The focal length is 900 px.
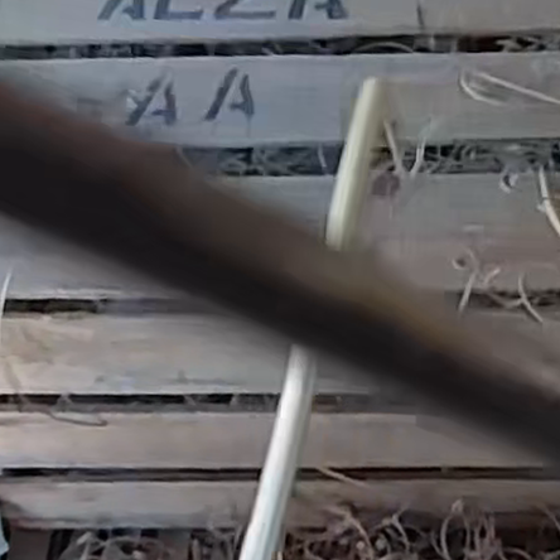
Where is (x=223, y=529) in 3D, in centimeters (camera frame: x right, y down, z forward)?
(-4.6, 20.5, 79.9)

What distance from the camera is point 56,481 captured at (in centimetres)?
79.3

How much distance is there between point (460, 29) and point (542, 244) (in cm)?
22.1

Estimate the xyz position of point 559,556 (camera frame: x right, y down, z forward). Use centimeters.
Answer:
(22.0, 21.4, 73.8)

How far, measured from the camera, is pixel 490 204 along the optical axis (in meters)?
0.563

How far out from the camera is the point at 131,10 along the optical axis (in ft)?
2.384

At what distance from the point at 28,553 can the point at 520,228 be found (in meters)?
0.556

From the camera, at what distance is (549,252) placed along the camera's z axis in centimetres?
54.8

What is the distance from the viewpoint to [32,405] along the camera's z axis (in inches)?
26.15

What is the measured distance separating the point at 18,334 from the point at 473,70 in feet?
1.184

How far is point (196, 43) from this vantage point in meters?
0.698

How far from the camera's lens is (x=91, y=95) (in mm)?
659

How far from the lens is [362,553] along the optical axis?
0.763m

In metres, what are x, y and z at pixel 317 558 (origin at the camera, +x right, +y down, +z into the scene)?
(0.032, 0.225, 0.786)

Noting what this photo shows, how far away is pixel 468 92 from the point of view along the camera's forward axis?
0.628 meters
